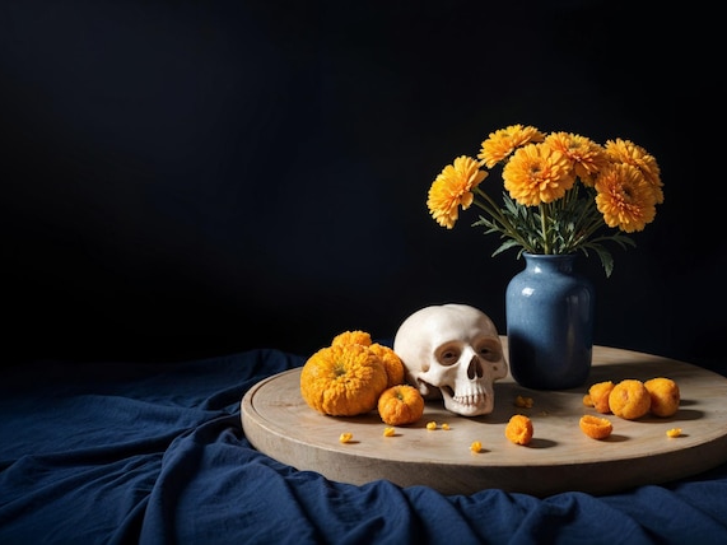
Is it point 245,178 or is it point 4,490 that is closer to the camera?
point 4,490

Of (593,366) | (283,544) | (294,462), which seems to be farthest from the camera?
(593,366)

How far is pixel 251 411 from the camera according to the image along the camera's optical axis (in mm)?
2112

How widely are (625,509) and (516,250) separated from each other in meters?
1.72

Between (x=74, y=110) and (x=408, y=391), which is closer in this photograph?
(x=408, y=391)

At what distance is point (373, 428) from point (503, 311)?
1.54 m

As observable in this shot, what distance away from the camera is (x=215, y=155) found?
3.26 meters

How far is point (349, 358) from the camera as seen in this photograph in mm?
2002

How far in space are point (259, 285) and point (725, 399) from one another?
73.5 inches

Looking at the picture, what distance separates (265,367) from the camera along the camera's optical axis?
2976 millimetres

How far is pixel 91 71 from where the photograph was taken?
3.15 meters

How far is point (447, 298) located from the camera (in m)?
3.36

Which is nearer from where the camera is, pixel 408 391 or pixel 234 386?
pixel 408 391

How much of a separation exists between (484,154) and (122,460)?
47.4 inches

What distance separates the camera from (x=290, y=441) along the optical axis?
190cm

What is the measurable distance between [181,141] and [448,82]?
107 centimetres

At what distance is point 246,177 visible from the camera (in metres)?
3.29

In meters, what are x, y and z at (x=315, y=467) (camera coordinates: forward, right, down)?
(1.87, -0.11, 0.44)

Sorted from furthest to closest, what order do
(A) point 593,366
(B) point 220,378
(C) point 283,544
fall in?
(B) point 220,378, (A) point 593,366, (C) point 283,544

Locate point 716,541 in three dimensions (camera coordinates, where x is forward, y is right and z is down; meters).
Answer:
(1.53, 0.65, 0.50)

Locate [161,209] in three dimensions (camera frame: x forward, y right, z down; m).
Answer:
(3.27, -0.80, -0.25)

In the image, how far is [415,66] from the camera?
3.20 meters

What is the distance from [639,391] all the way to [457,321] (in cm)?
45
